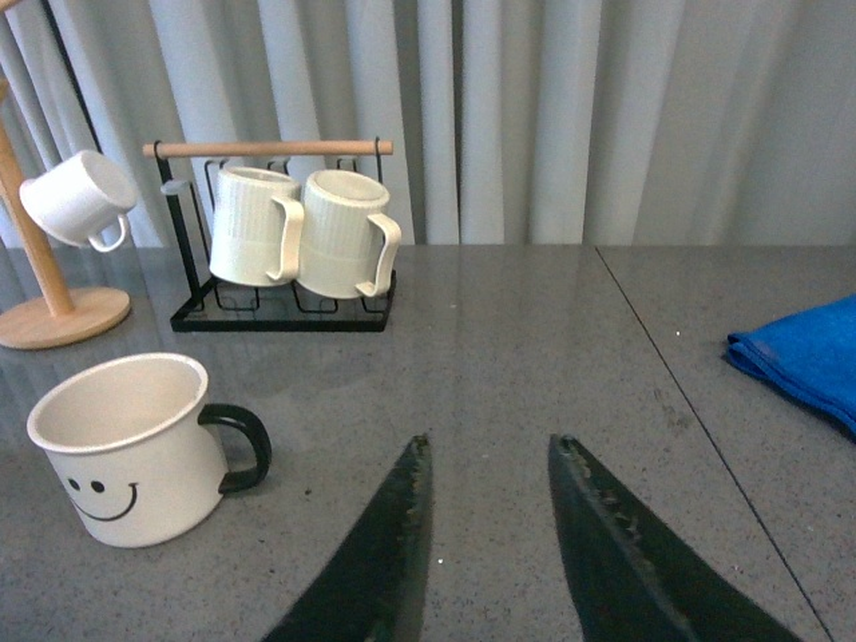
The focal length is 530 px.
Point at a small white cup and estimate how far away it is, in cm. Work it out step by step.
Position in the image: (260, 210)
Edges: (251, 285), (264, 170)
Size in pixels = sqrt((264 - 251)^2 + (285 - 170)^2) = 116 px
True size ≈ 10.0 cm
Distance = focal length * true size / size in pixels = 530 * 10.0 / 116 = 45.7 cm
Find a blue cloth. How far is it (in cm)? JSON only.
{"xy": [804, 353], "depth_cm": 43.0}
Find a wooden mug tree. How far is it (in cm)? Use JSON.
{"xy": [63, 317], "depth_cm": 52.8}
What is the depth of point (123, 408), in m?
0.331
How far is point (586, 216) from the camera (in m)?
0.712
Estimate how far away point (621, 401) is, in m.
0.420
